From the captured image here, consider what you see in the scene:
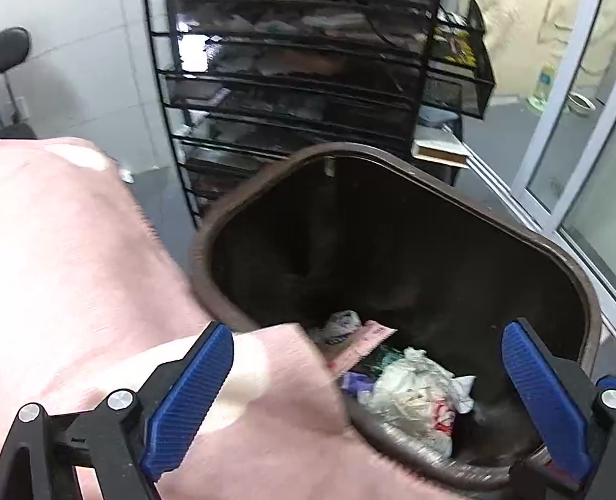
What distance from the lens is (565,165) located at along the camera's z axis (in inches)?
37.59

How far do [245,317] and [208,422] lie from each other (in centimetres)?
9.8

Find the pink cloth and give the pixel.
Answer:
(36, 270)

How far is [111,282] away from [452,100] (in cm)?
51.7

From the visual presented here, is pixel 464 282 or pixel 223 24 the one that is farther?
pixel 223 24

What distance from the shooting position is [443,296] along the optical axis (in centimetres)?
37.8

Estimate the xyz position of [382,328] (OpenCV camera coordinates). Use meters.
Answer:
(0.091, 0.099, 0.450)

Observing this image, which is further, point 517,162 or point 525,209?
point 517,162

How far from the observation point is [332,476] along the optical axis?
0.143m

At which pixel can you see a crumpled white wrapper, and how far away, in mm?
[416, 396], 359 mm

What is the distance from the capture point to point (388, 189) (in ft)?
1.111

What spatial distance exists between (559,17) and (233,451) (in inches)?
82.40

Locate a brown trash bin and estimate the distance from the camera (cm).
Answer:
(548, 244), 25.8 cm

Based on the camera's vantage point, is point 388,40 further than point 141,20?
No

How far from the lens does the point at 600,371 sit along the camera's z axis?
2.476 ft

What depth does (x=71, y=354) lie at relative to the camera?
0.141 metres

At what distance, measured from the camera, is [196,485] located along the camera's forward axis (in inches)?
4.20

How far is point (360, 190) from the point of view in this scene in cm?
35.7

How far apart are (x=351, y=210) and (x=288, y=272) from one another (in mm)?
96

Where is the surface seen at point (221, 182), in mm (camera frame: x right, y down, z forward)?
(-187, -141, 771)

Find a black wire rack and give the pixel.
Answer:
[307,59]
